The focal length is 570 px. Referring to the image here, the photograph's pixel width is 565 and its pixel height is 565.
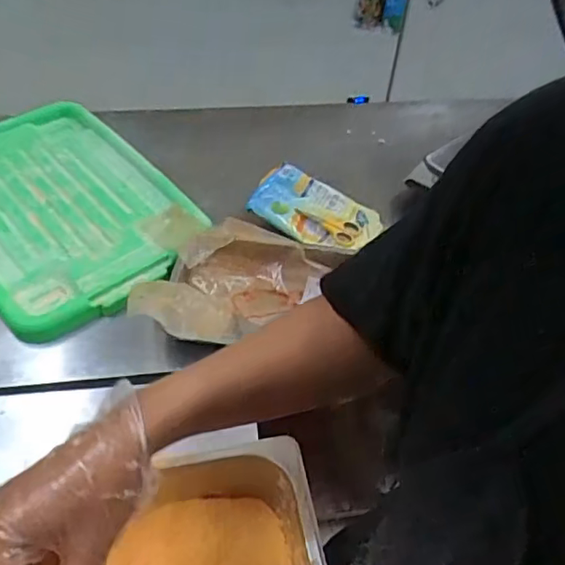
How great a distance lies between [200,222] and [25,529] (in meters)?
0.665

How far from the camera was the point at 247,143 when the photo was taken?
1.288m

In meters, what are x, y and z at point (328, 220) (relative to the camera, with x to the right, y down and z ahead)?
(0.079, -0.109, 1.003)

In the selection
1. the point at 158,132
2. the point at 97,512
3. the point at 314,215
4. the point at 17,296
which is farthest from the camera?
the point at 158,132

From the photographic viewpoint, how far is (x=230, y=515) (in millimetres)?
603

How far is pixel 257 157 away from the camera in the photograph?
1.325 metres

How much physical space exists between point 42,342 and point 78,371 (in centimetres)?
7.4

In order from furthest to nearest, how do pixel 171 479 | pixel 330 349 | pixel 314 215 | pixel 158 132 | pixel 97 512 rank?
pixel 158 132, pixel 314 215, pixel 171 479, pixel 330 349, pixel 97 512

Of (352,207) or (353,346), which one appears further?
(352,207)

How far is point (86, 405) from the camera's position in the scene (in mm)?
765

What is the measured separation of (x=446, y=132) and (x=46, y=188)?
0.829m

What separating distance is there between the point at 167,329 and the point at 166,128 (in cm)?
57.8

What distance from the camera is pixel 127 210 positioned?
990 millimetres

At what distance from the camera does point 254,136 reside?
50.32 inches

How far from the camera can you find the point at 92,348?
820 millimetres

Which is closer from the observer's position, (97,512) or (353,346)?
(97,512)

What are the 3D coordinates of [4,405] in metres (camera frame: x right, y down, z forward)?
(-0.362, 0.161, 0.748)

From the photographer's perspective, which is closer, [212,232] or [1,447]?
[1,447]

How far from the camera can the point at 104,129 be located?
1116 mm

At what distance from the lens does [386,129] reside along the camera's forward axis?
1.221 m

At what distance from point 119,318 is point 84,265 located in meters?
0.107

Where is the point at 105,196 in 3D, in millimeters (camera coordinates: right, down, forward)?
(-304, -147, 990)

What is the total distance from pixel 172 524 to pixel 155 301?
291mm
